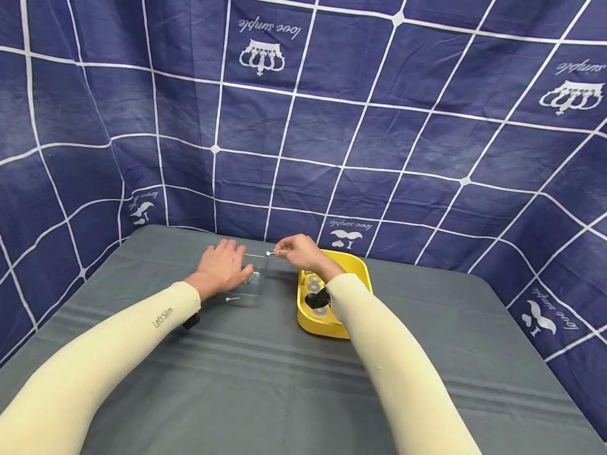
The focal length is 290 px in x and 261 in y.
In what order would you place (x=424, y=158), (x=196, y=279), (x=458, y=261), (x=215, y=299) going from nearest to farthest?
(x=196, y=279) < (x=215, y=299) < (x=424, y=158) < (x=458, y=261)

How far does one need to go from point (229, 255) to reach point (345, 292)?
245 millimetres

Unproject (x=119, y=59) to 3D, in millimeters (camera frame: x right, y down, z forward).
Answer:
(-361, -367, 543)

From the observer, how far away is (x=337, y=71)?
0.57m

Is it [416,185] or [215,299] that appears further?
[416,185]

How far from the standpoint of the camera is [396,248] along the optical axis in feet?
2.84

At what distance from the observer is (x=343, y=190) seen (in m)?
0.74

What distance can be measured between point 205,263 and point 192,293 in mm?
102

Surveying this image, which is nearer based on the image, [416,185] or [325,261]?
[325,261]

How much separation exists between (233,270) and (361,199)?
0.40 meters

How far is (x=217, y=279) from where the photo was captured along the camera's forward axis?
514 mm

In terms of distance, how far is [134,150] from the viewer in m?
0.66

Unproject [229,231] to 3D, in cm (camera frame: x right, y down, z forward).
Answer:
(-21.8, 1.4, 84.5)

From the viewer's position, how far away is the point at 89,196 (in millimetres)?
559

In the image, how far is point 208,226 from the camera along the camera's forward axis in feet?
2.76

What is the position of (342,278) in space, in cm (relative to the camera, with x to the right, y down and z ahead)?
(6.3, 9.3, 48.2)

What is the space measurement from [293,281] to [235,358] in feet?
0.76

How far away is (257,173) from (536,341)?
75.3 centimetres

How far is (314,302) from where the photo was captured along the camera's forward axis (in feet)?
1.72

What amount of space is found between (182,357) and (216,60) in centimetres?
62.5

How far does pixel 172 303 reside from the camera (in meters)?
0.41

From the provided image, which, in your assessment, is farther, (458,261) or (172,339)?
(458,261)

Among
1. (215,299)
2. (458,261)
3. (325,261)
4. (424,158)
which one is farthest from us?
(458,261)
